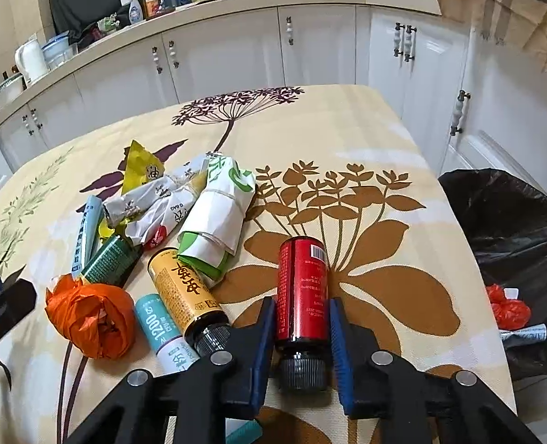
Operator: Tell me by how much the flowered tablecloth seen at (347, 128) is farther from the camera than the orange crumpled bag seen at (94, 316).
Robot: 13.4 cm
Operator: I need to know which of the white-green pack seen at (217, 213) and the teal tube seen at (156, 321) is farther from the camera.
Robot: the white-green pack
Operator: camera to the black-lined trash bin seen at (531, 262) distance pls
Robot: 24.4 cm
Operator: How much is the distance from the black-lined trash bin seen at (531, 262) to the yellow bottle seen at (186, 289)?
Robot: 40.1 cm
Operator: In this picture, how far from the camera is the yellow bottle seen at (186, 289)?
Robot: 12.1 cm
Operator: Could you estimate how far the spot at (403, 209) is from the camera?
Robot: 16.1 cm
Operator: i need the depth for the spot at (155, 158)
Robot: 20.7 cm
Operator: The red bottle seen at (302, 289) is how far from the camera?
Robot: 11.2 cm
